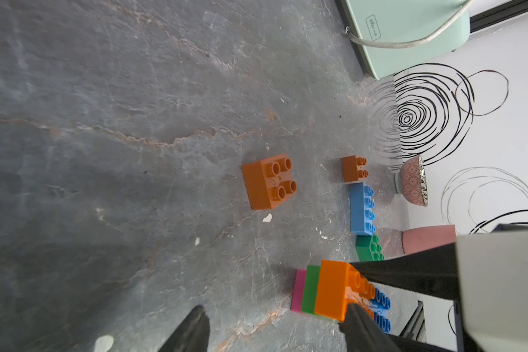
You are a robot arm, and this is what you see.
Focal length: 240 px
Before grasping the blue brick near (x=362, y=216), does the gripper need to go left?
[1] No
[2] Yes

1

What depth would a depth sensor at the camera report for the orange oblong brick near (x=343, y=288)?
[1] 21.2 in
[2] 3.2 in
[3] 11.3 in
[4] 6.0 in

4

The orange oblong brick near (x=343, y=288), left or right of the fingertips, and how much?
[1] 1.7 in to the right
[2] 1.7 in to the left

1

How far do the arm's fingertips sit from the long green brick near (x=312, y=268)?
[1] 3.4 in
[2] 6.5 in
[3] 12.5 in

1

Still short of the blue brick near (x=362, y=216) after the jaws advance 20 in straight ahead?
[1] Yes
[2] No

2

